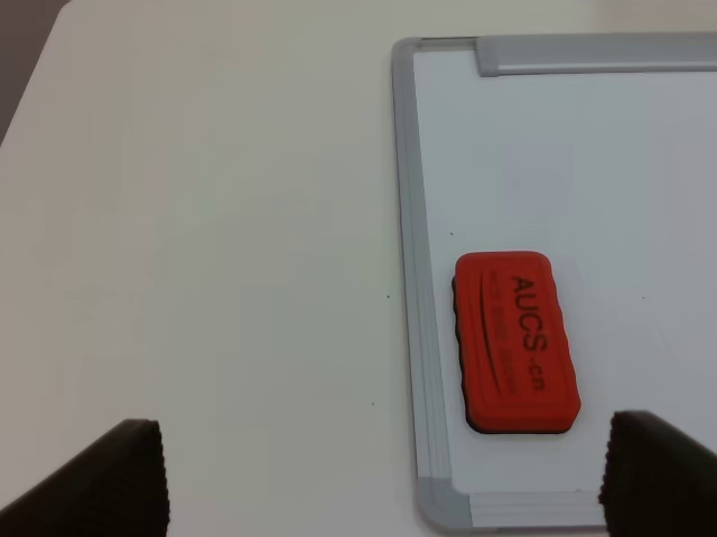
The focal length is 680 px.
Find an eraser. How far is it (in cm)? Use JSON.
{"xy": [515, 341], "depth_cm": 35.8}
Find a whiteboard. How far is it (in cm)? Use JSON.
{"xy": [583, 168], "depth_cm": 47.5}
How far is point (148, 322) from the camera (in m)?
0.395
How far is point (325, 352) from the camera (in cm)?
38.3
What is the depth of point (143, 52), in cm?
55.7
